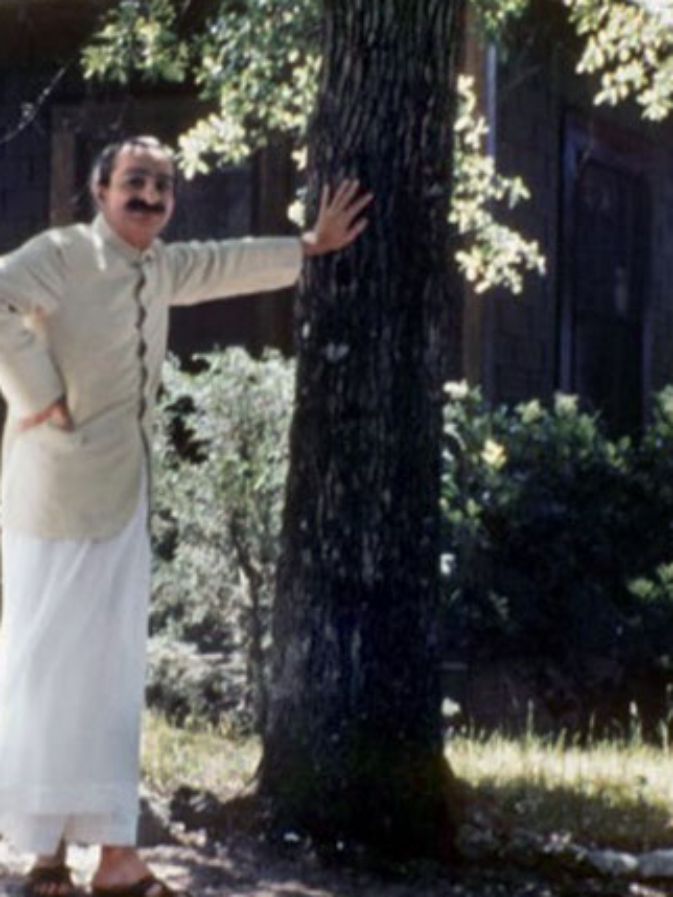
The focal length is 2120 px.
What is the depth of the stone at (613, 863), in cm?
664.5
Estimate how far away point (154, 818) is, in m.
6.816
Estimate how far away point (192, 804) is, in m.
6.961
